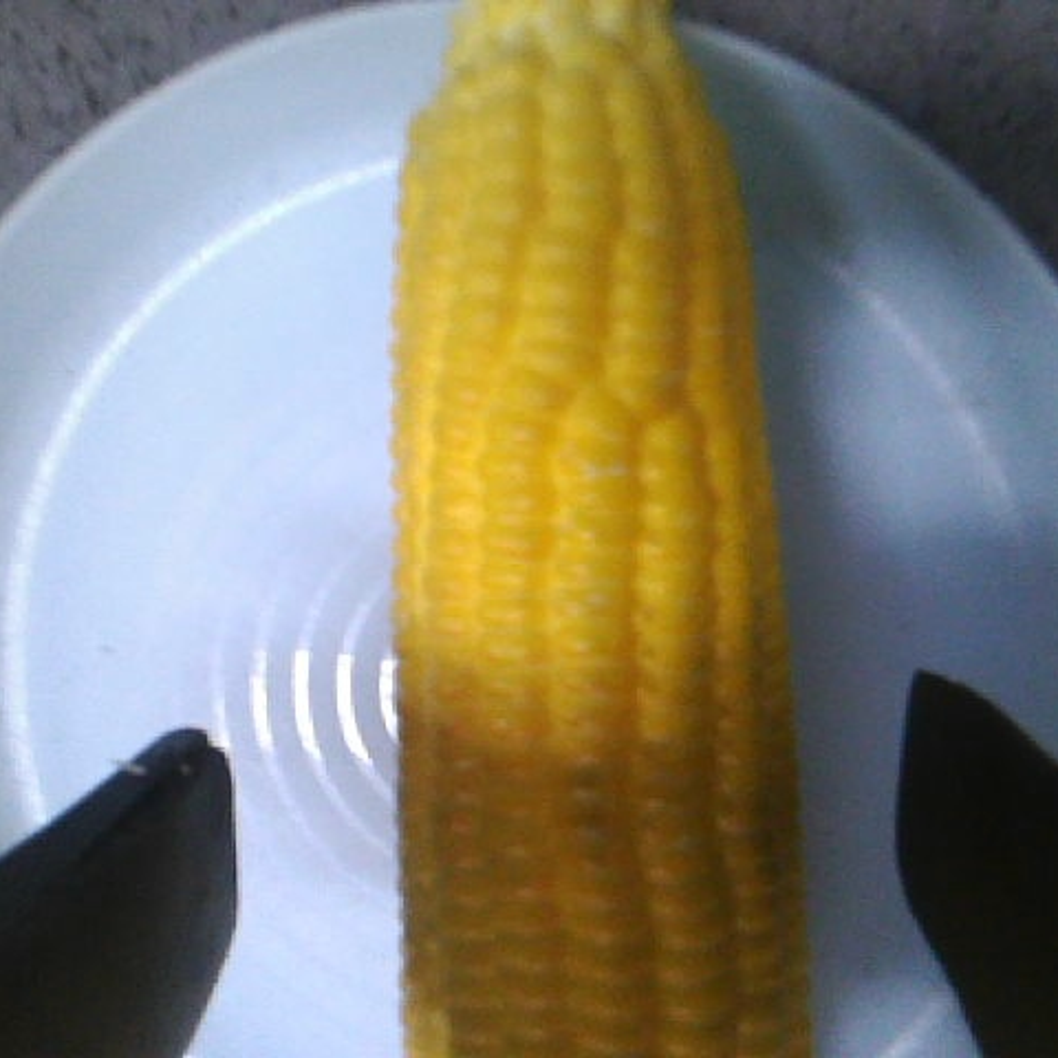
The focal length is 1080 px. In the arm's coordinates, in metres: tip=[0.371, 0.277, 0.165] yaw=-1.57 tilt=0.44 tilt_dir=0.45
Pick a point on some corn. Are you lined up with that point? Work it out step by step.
Corn: pixel (607, 902)
Spot straight below the gripper: (580, 801)
Offset right in the image ≈ 0.004 m
Offset up in the image ≈ -0.008 m
Image right, in the arm's axes = (cos(yaw), sin(yaw)) = (cos(-1.57), sin(-1.57)) = (0.001, -1.000)
Image up, in the arm's axes = (-sin(yaw), cos(yaw)) = (1.000, 0.001)
Move = offset right × image right + offset up × image up = 0.004 × (0.001, -1.000) + (-0.008) × (1.000, 0.001) = (-0.008, -0.004) m
Target = tip + move = (0.371, 0.277) + (-0.008, -0.004) = (0.363, 0.273) m
Distance to move = √((-0.008)² + (-0.004)²) = 0.009 m
Lined up (within 0.02 m)? 0.009 < 0.02, so yes
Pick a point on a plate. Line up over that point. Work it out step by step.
Plate: pixel (126, 508)
Spot straight below the gripper: (580, 801)
Offset right in the image ≈ -0.079 m
Offset up in the image ≈ 0.034 m
Image right, in the arm's axes = (cos(yaw), sin(yaw)) = (cos(-1.57), sin(-1.57)) = (0.001, -1.000)
Image up, in the arm's axes = (-sin(yaw), cos(yaw)) = (1.000, 0.001)
Move = offset right × image right + offset up × image up = -0.079 × (0.001, -1.000) + 0.034 × (1.000, 0.001) = (0.034, 0.079) m
Target = tip + move = (0.371, 0.277) + (0.034, 0.079) = (0.405, 0.356) m
Distance to move = √(0.034² + 0.079²) = 0.086 m
Lined up already (within 0.02 m)? 0.086 ≥ 0.02, so no
